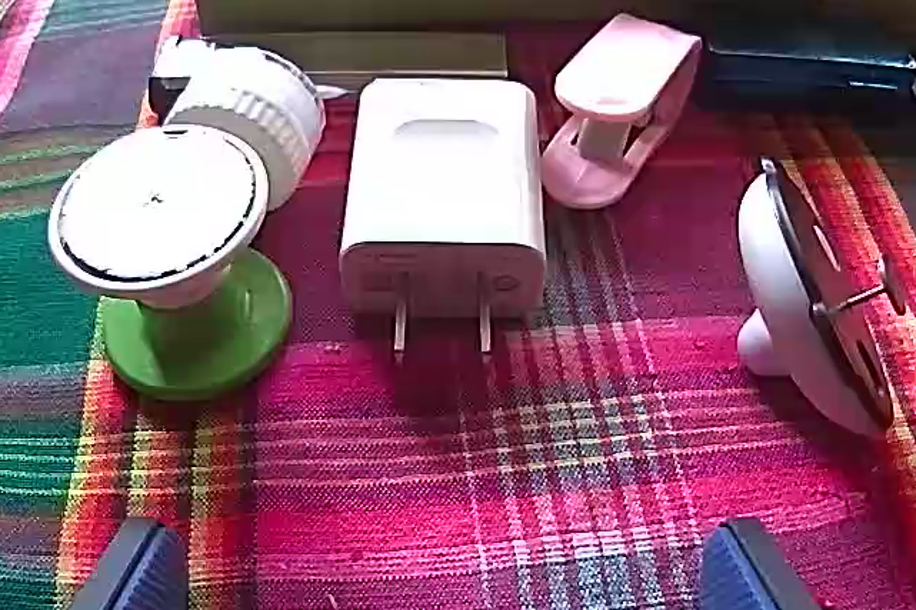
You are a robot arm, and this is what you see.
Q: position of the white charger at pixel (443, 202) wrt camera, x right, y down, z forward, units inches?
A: 0.0, -0.6, 5.6
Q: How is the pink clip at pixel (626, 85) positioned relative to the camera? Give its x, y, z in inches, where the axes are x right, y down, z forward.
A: 1.3, -1.6, 6.0
